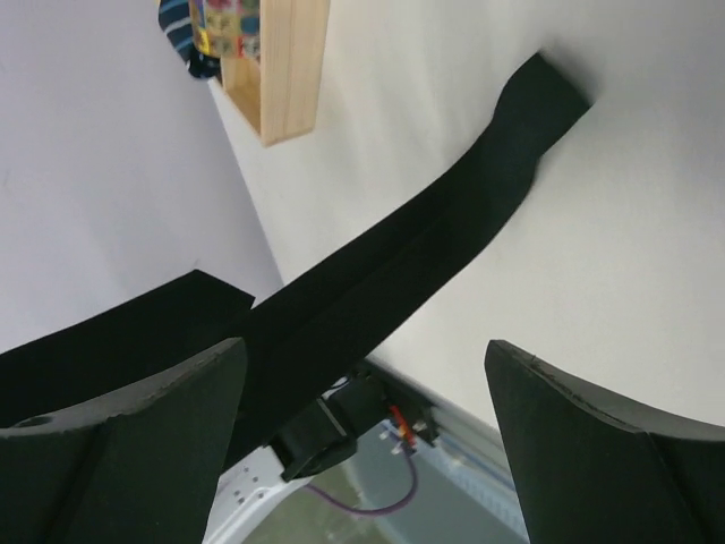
Q1. the depth at pixel (700, 141)?
A1. It's about 173 mm away.

Q2. how far away is pixel (709, 241) from the camera in this shot
A2. I'd estimate 187 mm.

Q3. Work out how far pixel (589, 448) is from the camera's viewpoint.
A3. It's roughly 82 mm from the lens.

Q4. Estimate the distance from the camera to pixel (698, 28).
A4. 157 mm from the camera.

Q5. Estimate the distance from the camera to pixel (472, 331).
A5. It's 358 mm away.

Q6. Please report the distance between the lens and pixel (582, 287).
A6. About 251 mm.

